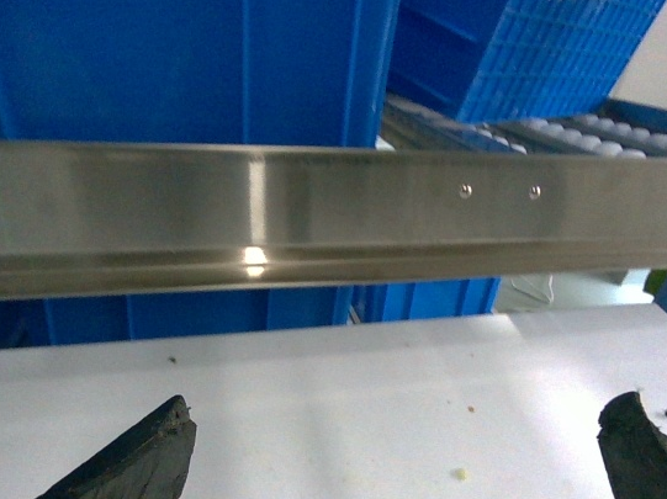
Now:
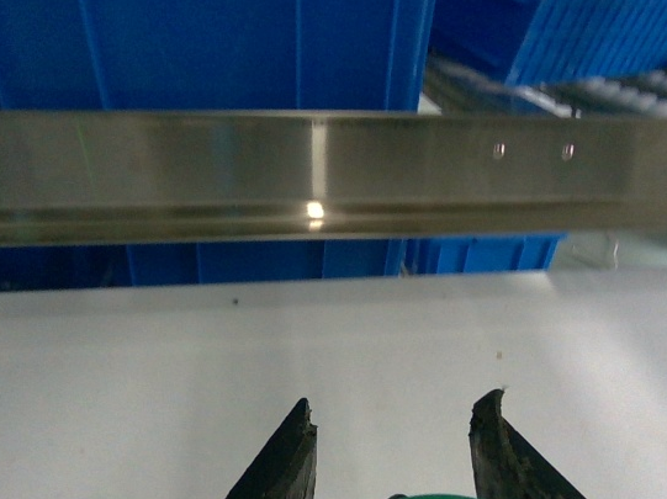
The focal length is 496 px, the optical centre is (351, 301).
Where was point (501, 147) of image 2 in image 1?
[468, 185]
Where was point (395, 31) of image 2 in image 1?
[350, 60]
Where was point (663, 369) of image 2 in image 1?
hidden
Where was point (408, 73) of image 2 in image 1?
[365, 106]
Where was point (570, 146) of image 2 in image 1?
[537, 184]
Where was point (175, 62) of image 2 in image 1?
[96, 87]
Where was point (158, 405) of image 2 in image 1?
hidden
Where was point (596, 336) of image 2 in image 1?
[566, 382]
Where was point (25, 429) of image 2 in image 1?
out of view
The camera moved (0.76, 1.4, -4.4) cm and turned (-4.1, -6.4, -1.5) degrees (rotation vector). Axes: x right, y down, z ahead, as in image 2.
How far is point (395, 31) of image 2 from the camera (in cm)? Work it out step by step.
Same point in image 1: (350, 60)
Lens distortion: small
Corrected for the turn = (350, 60) rotated by (4.1, 6.4, 1.5) degrees = (414, 13)
Disparity in x = 414 - 395 = 19 px
Pixels from centre = 414 - 351 = 63 px
Depth = (focal length · move right - pixels from centre · move ahead) / disparity = (496 · 0.76 - 63 · (-4.4)) / 19 = (376.96 - (-277.2)) / 19 = 654.16 / 19 = 34.4 cm
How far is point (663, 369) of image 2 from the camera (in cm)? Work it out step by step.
Same point in image 1: hidden, so can't triangulate
Depth by eye ≈ 43.1 cm
